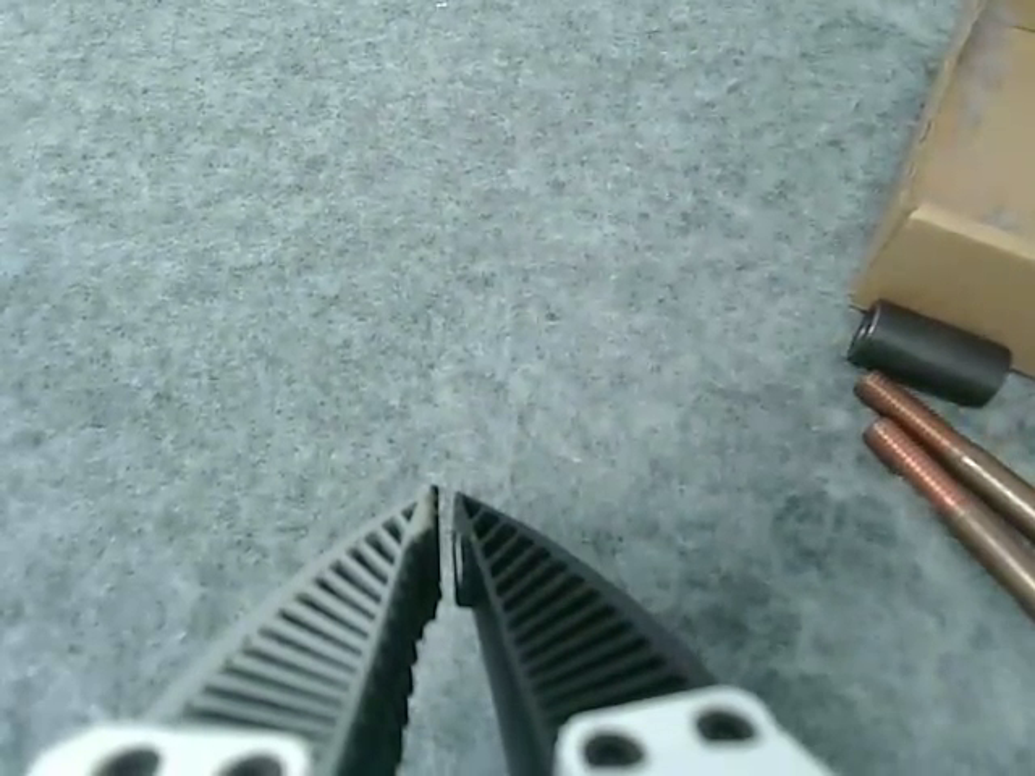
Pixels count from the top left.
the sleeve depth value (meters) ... 0.183
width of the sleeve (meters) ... 0.018
